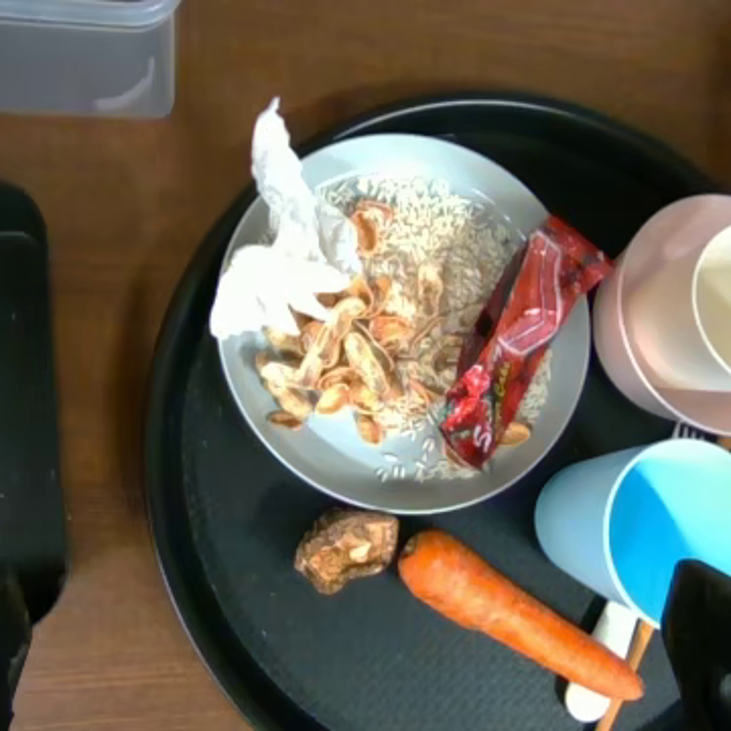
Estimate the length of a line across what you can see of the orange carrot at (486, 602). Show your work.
Physical size ~ 12.9 cm
Edge pixels: (405, 546), (625, 699)
Size in pixels = sqrt((625 - 405)**2 + (699 - 546)**2) = 268 px
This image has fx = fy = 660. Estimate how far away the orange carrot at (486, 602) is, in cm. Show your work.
Depth = focal length * physical size / size in pixels = 660 * 12.9 / 268 = 31.8 cm
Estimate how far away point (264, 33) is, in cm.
35.3
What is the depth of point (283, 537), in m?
0.313
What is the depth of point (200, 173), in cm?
33.4
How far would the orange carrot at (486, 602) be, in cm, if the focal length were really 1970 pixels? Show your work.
Depth = focal length * physical size / size in pixels = 1970 * 12.9 / 268 = 94.8 cm
